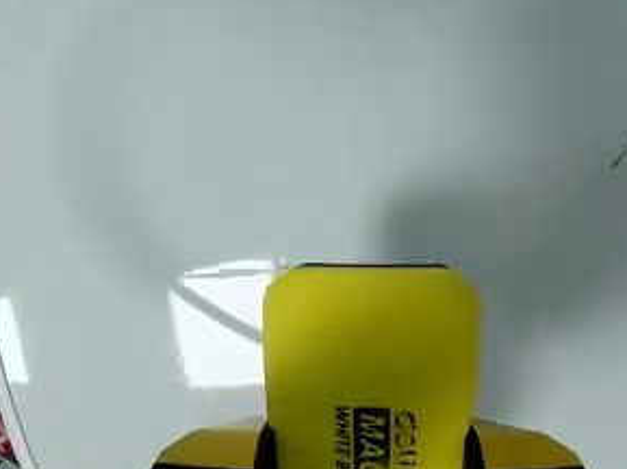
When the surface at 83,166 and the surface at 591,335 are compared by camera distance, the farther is the surface at 83,166.
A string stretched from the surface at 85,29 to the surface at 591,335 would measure 0.275 m.
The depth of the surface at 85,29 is 0.193 m.
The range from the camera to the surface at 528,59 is 0.160 m.
